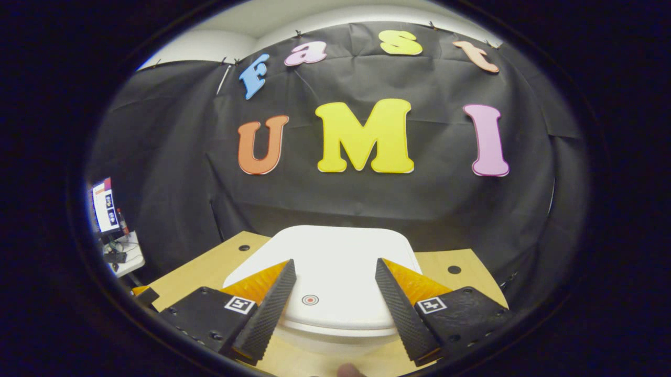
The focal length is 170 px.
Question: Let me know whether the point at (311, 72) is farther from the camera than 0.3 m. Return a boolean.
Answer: True

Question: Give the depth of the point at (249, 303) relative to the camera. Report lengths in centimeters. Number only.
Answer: 6.3

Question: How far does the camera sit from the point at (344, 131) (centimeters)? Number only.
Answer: 56.1

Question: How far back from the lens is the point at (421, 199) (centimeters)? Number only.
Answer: 51.9

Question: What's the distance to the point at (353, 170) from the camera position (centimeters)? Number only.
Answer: 58.5

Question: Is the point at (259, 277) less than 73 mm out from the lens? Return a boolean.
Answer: False

